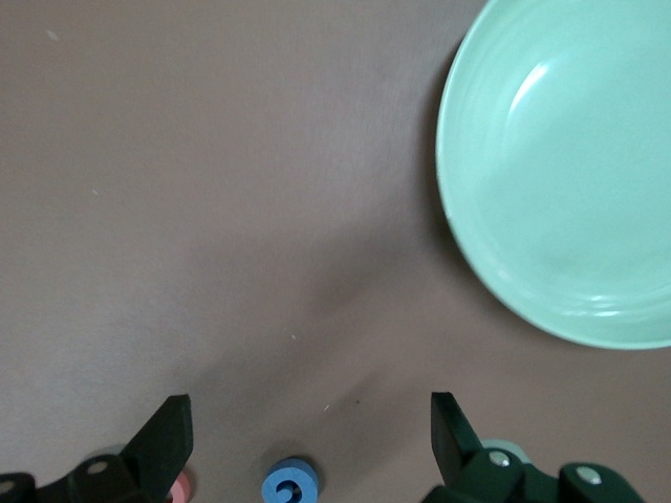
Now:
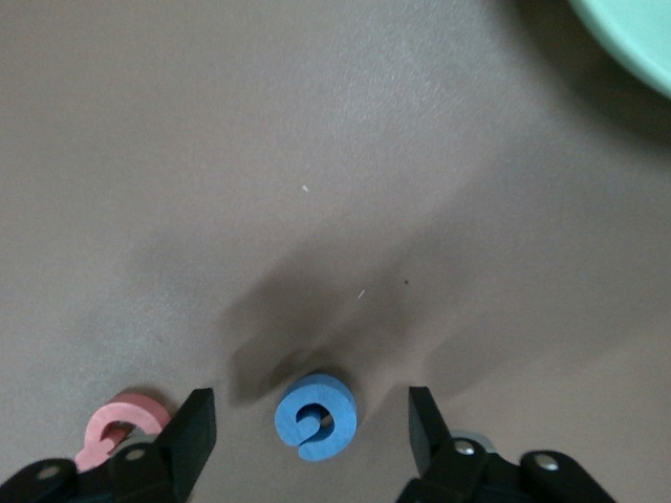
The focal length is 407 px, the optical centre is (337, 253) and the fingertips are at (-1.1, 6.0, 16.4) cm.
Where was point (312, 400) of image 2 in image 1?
[288, 478]
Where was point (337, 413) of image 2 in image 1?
[304, 488]
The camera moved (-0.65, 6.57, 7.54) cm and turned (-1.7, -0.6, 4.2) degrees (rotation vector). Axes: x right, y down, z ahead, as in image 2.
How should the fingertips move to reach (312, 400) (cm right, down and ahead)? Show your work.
Same point in image 1: (288, 478)
Lens distortion: small
Without the rotation = (288, 478) rotated by (1.7, 0.6, -4.2) degrees = (309, 465)
Disparity in y = 465 − 400 = 65 px
Pixels from centre = 465 − 253 = 212 px
Depth = (focal length × move down − pixels from centre × move ahead) / disparity = (407 × 6.57 − 212 × 7.54) / 65 = (2673.99 − 1598.48) / 65 = 1075.51 / 65 = 16.5 cm
Right of the camera = (x − centre x) × depth / focal length = (312 − 337) × 16.5 / 407 = -1.0 cm
Down from the camera = (y − centre y) × depth / focal length = (400 − 253) × 16.5 / 407 = 6.0 cm
Offset = (right, down, depth) − fingertips = (-1.0, 6.0, 16.5) − (-1.1, 6.0, 16.4) = (0.1, 0.0, 0.1) cm
Is that point where the fingertips would close? yes
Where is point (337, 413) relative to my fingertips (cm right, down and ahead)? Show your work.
Same point in image 1: (304, 488)
Lens distortion: small
Without the rotation = (304, 488) rotated by (1.7, 0.6, -4.2) degrees = (325, 474)
Disparity in y = 474 − 413 = 61 px
Pixels from centre = 474 − 253 = 221 px
Depth = (focal length × move down − pixels from centre × move ahead) / disparity = (407 × 6.57 − 221 × 7.54) / 61 = (2673.99 − 1666.34) / 61 = 1007.65 / 61 = 16.5 cm
Right of the camera = (x − centre x) × depth / focal length = (337 − 337) × 16.5 / 407 = 0.0 cm
Down from the camera = (y − centre y) × depth / focal length = (413 − 253) × 16.5 / 407 = 6.5 cm
Offset = (right, down, depth) − fingertips = (0.0, 6.5, 16.5) − (-1.1, 6.0, 16.4) = (1.1, 0.5, 0.1) cm
Is that point where the fingertips would close? yes
